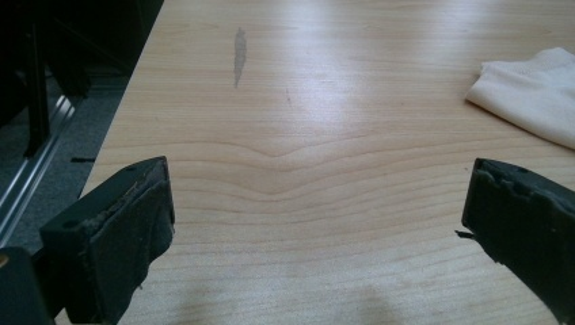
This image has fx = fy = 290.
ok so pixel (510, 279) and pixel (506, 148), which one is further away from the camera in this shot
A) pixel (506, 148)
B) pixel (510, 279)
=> A)
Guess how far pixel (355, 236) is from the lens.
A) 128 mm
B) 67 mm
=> A)
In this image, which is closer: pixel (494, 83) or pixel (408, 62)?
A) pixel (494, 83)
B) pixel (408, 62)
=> A)
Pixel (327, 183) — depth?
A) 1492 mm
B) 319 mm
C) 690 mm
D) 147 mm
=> D)
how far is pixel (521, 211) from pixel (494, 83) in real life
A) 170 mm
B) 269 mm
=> A)
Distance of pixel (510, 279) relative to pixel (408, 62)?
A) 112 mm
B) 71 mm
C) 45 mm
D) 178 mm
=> D)
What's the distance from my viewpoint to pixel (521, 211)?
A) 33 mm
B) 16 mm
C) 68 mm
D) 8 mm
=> C)
